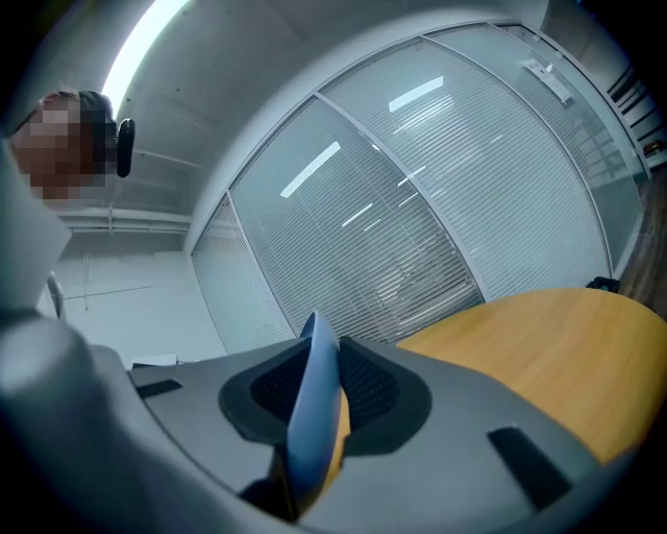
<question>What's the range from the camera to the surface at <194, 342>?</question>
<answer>128.4 centimetres</answer>
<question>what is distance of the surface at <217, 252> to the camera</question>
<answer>131.1 centimetres</answer>
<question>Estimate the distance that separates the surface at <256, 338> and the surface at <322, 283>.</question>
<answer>81.3 centimetres</answer>
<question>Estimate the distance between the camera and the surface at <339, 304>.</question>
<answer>87.4 centimetres</answer>
